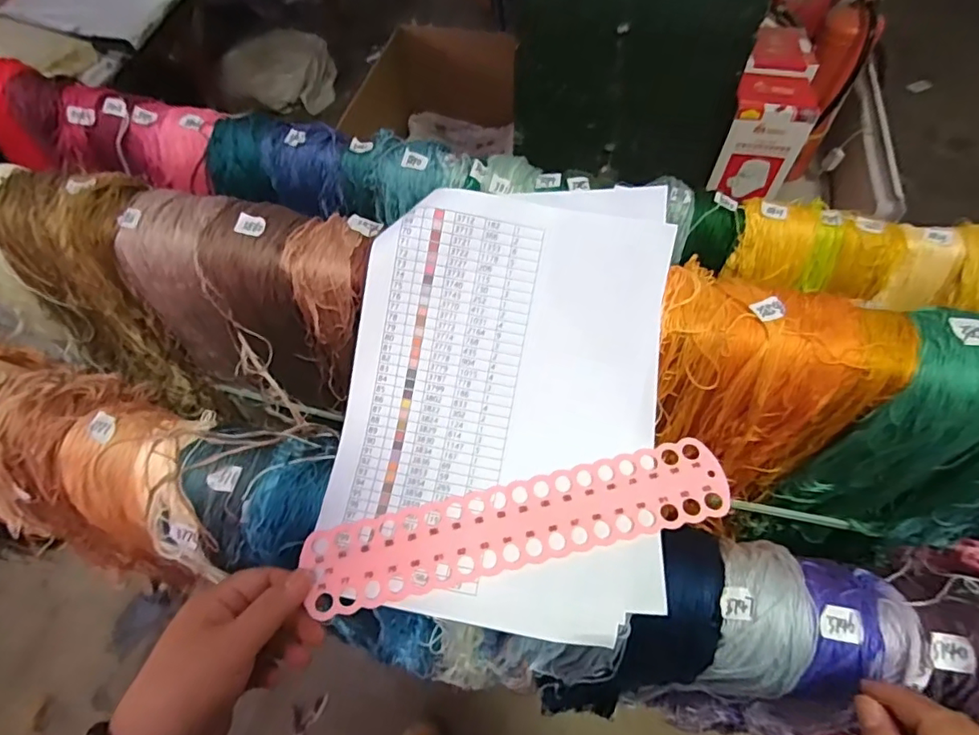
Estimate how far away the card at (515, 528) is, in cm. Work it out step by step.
Endpoints: (314, 579), (722, 472)
True size ≈ 29.1 cm
Apparent size = √((722 - 314)² + (579 - 472)²) = 422 px
Focal length ≈ 550 px
Depth = focal length × true size / apparent size = 550 × 29.1 / 422 = 37.9 cm
